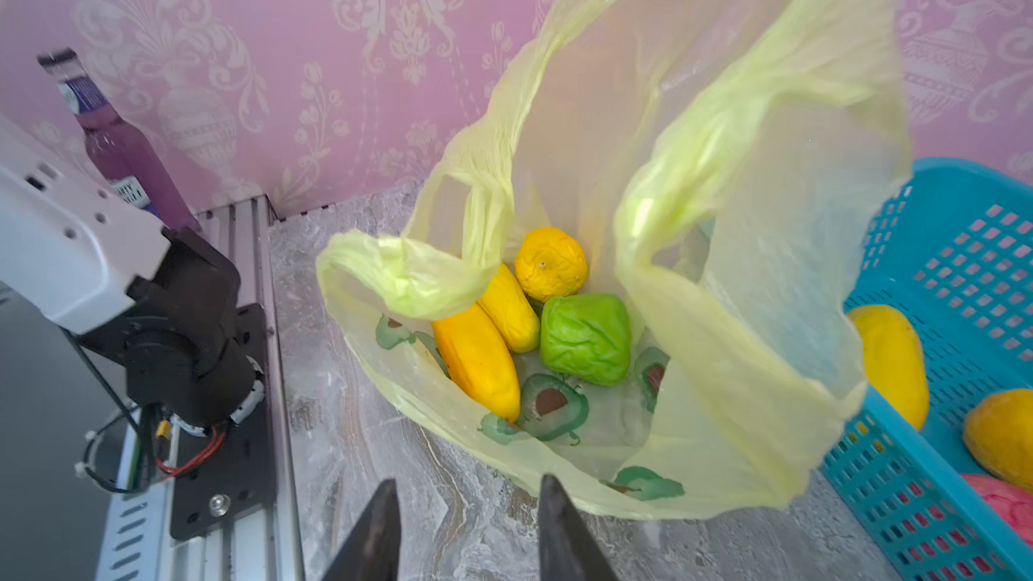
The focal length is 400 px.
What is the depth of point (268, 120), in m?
0.532
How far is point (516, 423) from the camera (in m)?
0.328
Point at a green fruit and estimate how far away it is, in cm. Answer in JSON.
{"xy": [587, 319], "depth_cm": 31.9}
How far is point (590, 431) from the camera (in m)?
0.317
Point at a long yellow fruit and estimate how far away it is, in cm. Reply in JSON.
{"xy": [472, 346], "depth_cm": 32.8}
